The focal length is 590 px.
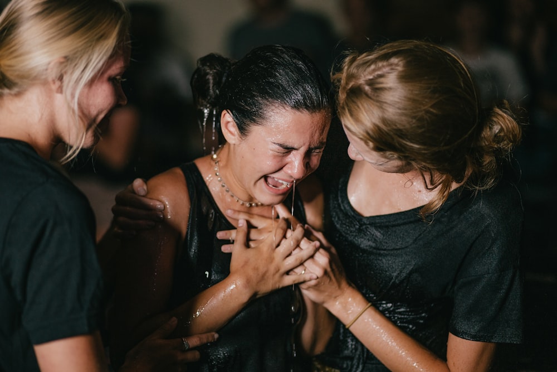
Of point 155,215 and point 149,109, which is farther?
point 149,109

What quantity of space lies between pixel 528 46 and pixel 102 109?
3.64 metres

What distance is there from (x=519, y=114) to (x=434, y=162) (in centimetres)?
35

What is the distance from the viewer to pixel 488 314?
1596 millimetres

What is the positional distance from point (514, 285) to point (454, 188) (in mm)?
305

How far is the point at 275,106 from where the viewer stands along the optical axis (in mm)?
1581

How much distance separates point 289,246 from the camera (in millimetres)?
1684

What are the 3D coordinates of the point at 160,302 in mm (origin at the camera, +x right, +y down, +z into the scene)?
(-326, 321, 1631)

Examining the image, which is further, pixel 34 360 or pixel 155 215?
pixel 155 215

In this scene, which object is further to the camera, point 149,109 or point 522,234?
point 149,109

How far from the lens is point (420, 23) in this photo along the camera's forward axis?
4926 mm

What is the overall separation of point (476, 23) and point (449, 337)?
110 inches

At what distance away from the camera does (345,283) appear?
68.4 inches

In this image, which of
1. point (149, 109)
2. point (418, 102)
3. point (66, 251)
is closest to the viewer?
point (66, 251)

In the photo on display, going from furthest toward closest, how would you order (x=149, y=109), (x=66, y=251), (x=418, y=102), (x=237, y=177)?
(x=149, y=109)
(x=237, y=177)
(x=418, y=102)
(x=66, y=251)

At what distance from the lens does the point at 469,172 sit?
1570mm

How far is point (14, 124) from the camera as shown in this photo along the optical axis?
121 cm

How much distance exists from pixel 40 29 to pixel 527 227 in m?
2.72

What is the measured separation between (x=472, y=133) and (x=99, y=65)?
92 centimetres

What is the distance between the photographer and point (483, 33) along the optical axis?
3.92 m

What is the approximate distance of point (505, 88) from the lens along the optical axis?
370cm

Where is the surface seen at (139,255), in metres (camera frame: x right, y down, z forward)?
(-0.38, 0.19, 1.60)

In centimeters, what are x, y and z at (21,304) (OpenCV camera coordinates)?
(-49, 23, 113)
